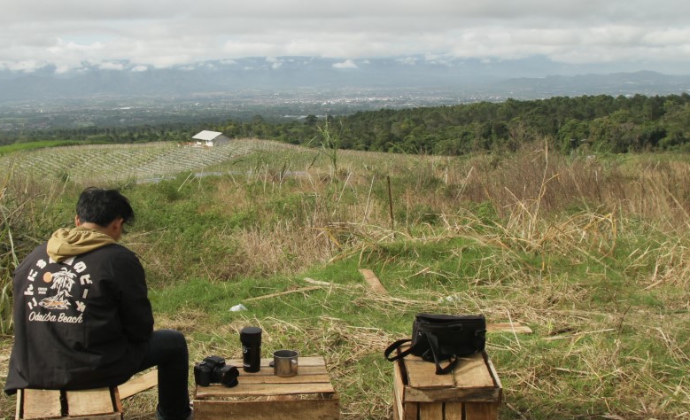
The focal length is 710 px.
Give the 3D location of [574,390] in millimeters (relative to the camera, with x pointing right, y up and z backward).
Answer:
(1397, -1097, -4583)

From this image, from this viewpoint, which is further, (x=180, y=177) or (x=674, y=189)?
(x=180, y=177)

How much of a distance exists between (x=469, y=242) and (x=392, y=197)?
3938mm

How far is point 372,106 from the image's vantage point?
3906 centimetres

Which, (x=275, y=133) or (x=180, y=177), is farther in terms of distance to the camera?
(x=275, y=133)

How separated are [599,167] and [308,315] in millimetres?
7235

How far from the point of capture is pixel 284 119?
1226 inches

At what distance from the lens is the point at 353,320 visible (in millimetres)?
5968

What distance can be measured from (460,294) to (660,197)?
202 inches

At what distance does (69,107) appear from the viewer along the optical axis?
64.8 meters

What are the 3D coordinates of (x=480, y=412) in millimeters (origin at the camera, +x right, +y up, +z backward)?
(643, -965, -3553)

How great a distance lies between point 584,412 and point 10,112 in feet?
105

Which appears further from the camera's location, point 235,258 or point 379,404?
point 235,258

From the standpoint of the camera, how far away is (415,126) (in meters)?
21.4

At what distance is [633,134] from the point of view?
1792 cm

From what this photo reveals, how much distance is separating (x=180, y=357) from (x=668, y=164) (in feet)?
39.8

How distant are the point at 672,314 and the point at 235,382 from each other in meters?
3.87

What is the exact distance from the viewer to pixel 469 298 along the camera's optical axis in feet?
21.5

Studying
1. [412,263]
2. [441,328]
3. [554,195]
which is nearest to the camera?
[441,328]

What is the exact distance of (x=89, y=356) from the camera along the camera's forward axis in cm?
327

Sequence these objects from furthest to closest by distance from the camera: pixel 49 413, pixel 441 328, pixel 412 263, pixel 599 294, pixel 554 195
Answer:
pixel 554 195
pixel 412 263
pixel 599 294
pixel 441 328
pixel 49 413

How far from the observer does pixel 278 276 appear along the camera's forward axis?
7794mm

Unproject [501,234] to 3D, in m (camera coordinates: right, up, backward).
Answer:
(1.80, -0.27, -8.46)
